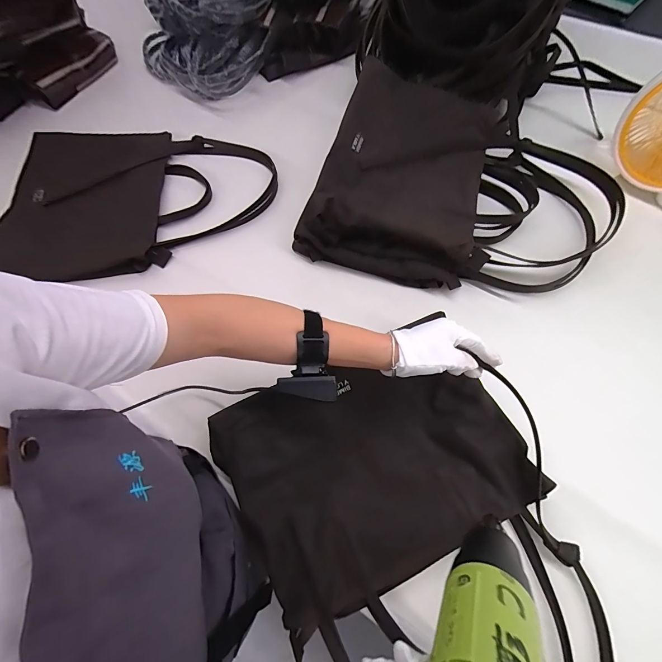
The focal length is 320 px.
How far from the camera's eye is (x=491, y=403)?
1.456 ft

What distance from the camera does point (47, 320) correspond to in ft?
0.663

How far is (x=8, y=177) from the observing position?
0.757m

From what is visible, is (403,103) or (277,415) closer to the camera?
(277,415)

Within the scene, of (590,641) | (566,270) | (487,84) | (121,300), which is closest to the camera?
(121,300)

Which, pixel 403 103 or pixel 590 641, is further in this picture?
pixel 403 103

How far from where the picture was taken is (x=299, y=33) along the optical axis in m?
0.754

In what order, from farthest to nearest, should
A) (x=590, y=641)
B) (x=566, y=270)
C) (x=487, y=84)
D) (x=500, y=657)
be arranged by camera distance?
(x=487, y=84), (x=566, y=270), (x=590, y=641), (x=500, y=657)

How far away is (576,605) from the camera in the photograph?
1.249 ft

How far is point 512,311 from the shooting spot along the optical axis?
0.537 metres

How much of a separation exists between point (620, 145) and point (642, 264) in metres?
0.233

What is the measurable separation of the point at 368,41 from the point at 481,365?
75.9cm

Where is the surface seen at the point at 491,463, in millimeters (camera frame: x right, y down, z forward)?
(214, 177, 423)

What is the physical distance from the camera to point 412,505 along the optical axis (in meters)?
0.418

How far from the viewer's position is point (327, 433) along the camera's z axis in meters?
0.449

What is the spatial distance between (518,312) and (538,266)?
0.086m

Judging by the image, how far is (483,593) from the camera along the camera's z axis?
9.32 inches

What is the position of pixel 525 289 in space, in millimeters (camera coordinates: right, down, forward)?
(330, -70, 538)

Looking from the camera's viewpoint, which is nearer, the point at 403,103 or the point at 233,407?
the point at 233,407

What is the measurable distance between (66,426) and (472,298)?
0.550 meters

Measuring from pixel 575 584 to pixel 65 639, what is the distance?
514 millimetres

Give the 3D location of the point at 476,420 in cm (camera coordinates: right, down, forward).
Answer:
(20.2, 12.4, 44.0)

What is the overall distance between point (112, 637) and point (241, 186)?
0.665 metres
